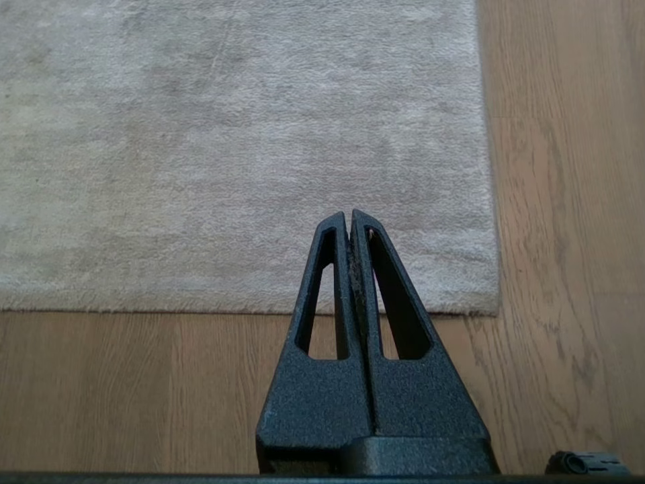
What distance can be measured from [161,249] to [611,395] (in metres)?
0.70

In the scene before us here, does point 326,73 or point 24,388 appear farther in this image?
point 326,73

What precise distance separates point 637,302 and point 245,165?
64.1cm

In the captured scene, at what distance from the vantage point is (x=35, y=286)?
65.3cm

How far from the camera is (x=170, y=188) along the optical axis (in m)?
0.70

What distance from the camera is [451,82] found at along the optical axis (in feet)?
2.49

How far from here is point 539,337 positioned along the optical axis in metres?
0.65

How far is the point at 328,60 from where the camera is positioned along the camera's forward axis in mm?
768

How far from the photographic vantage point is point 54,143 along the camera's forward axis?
716mm

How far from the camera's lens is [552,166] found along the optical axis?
2.377 ft

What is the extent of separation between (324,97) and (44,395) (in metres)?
0.64

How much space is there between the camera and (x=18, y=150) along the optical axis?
71.2 centimetres

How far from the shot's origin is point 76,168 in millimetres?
704

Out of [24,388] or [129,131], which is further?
[129,131]

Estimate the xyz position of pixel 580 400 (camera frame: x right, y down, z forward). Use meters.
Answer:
(0.367, 0.227, 0.624)

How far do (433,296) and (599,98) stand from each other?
0.47 m

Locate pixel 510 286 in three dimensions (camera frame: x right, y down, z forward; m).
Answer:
(0.285, 0.067, 0.669)

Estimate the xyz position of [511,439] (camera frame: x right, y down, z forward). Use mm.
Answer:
(264, 276, 609)

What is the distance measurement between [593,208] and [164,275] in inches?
26.98

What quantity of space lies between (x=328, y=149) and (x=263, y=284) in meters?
0.24

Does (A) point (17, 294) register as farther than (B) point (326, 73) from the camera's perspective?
No
